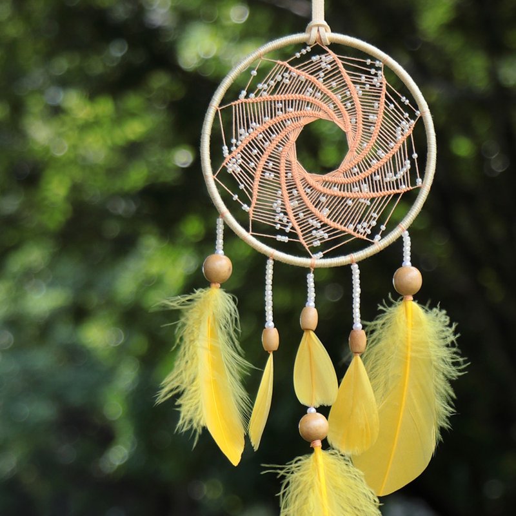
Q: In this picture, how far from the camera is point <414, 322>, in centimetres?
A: 64.1 cm
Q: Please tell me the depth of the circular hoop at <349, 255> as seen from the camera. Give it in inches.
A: 24.6 in
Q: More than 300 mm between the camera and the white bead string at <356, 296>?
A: Yep
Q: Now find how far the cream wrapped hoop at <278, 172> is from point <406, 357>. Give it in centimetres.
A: 12.7 cm
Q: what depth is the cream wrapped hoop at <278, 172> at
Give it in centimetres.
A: 63.8 cm
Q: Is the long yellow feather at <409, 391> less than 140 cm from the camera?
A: Yep
